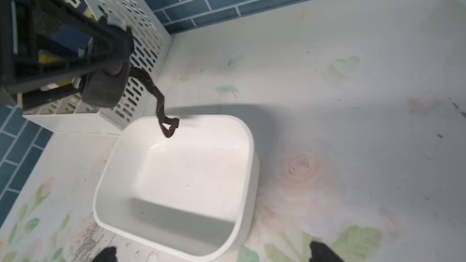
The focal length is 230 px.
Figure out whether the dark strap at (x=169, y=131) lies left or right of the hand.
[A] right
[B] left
B
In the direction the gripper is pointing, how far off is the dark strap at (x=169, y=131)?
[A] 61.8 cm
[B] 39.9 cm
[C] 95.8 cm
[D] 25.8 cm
D
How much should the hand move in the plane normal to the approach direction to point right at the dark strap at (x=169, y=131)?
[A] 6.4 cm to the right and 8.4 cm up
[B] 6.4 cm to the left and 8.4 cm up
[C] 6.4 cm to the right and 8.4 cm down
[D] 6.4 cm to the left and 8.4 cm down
D
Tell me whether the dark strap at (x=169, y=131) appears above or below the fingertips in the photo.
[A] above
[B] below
A
